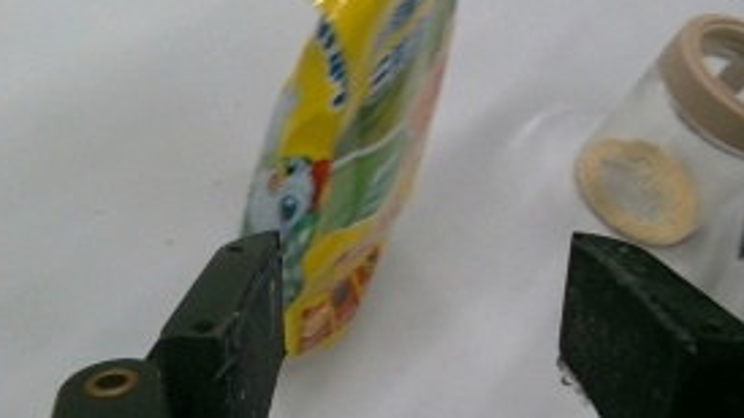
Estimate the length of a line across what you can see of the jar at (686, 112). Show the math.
Physical size ≈ 7.2 cm
Endpoints: (653, 69), (743, 188)
Size in pixels = √((743 − 653)² + (188 − 69)²) = 149 px
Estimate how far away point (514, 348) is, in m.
0.279
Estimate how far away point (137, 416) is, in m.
0.064
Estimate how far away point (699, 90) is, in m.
0.258
